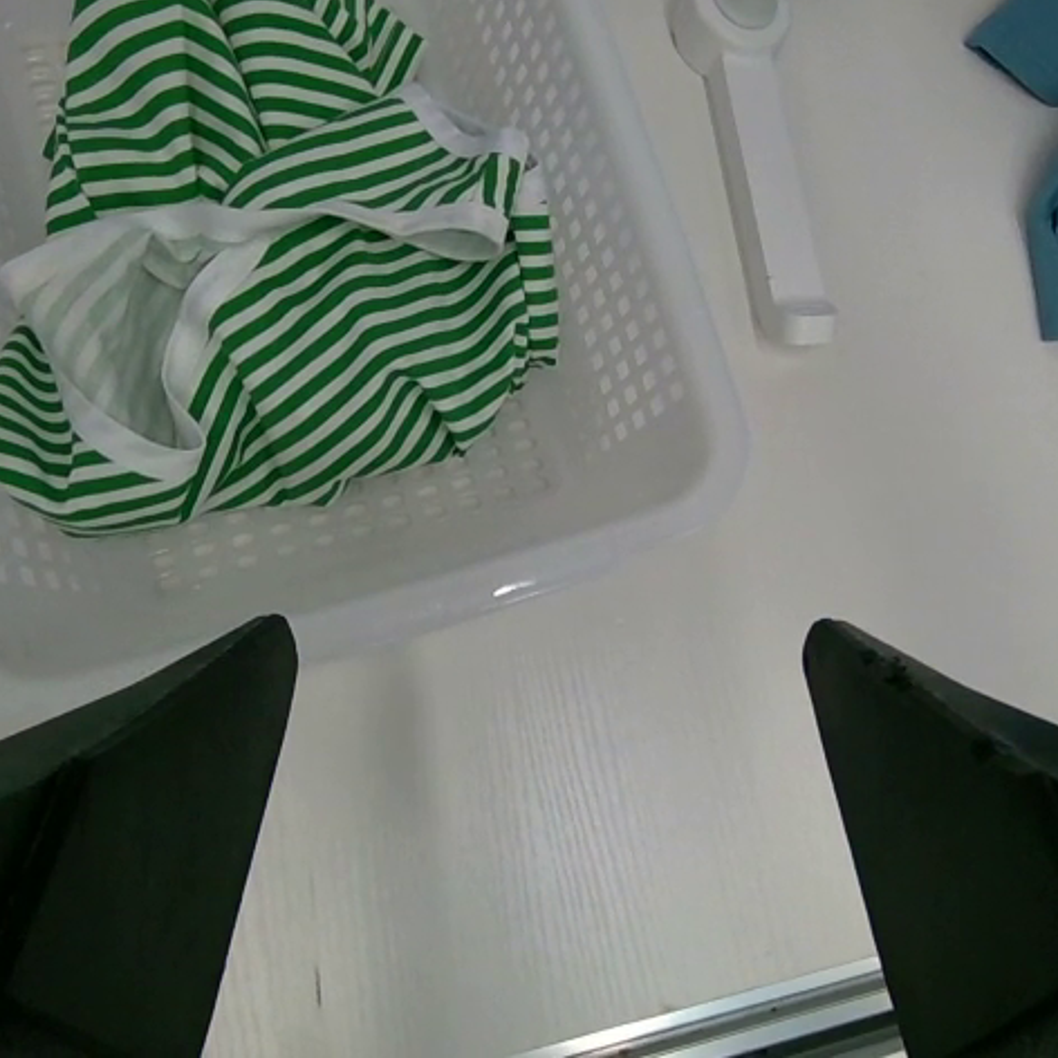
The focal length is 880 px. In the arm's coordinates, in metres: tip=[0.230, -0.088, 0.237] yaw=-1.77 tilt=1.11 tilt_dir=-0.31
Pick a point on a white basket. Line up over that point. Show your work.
White basket: pixel (617, 451)
Going straight down, the gripper lands at: (442, 698)
Offset right in the picture ≈ 0.064 m
Offset up in the picture ≈ 0.100 m
Picture right, in the arm's axes = (cos(yaw), sin(yaw)) = (cos(-1.77), sin(-1.77)) = (-0.198, -0.980)
Picture up, in the arm's axes = (-sin(yaw), cos(yaw)) = (0.980, -0.198)
Move = offset right × picture right + offset up × picture up = 0.064 × (-0.198, -0.980) + 0.100 × (0.980, -0.198) = (0.085, -0.083) m
Goal = tip + move = (0.230, -0.088) + (0.085, -0.083) = (0.315, -0.171) m
Length of the move = √(0.085² + (-0.083)²) = 0.119 m
Lined up before moving (within 0.02 m)? 0.119 ≥ 0.02, so no
